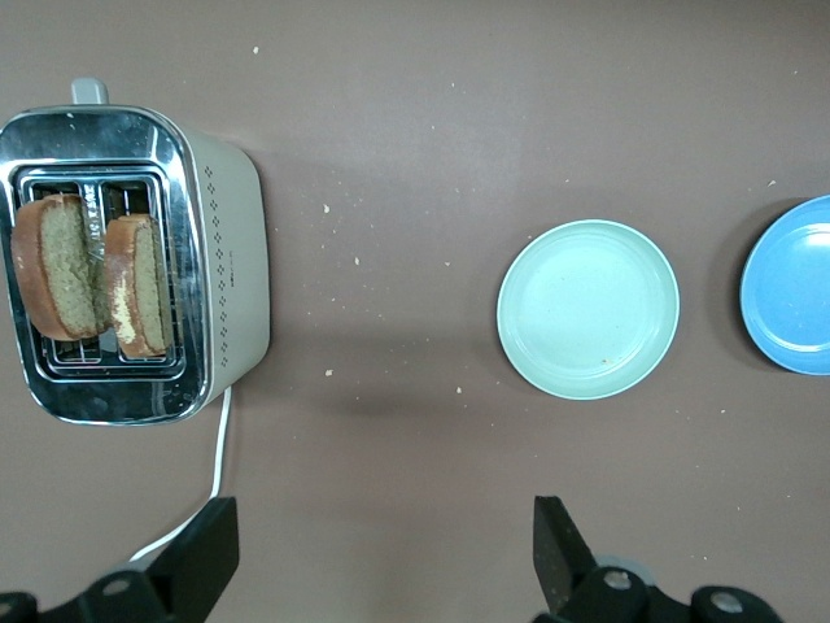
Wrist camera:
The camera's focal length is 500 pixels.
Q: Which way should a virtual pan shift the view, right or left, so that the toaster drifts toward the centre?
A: left
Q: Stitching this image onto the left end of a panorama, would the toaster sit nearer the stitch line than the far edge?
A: no
